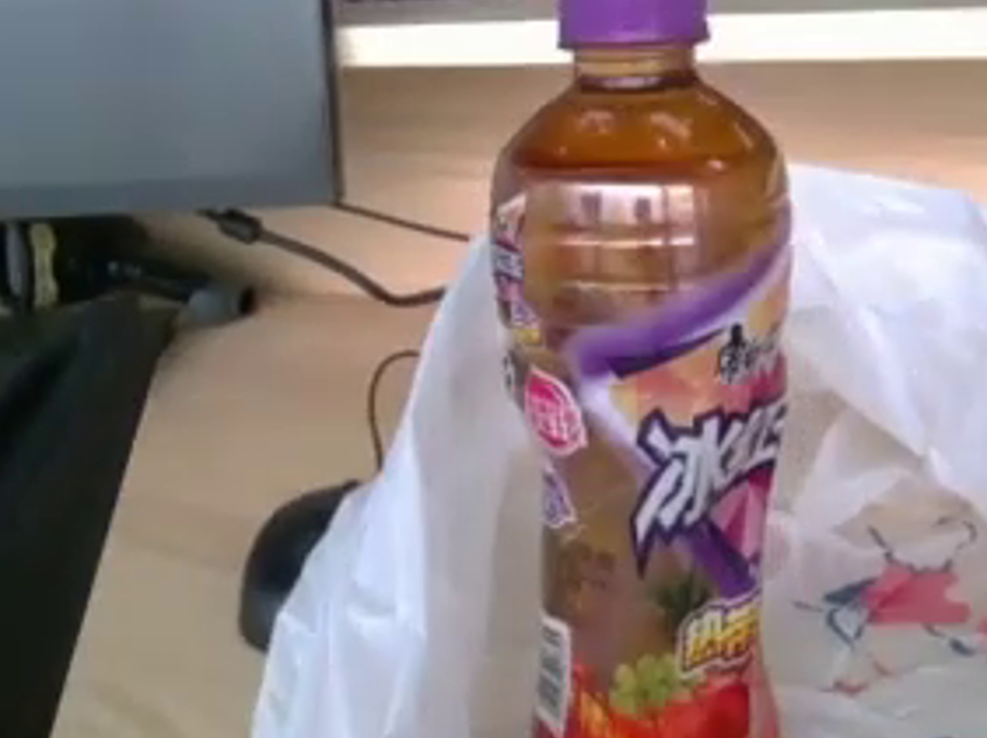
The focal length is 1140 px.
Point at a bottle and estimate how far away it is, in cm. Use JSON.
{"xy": [638, 218], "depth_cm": 21.3}
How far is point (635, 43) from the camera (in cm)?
21.6
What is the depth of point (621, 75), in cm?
22.0
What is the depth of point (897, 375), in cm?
38.2
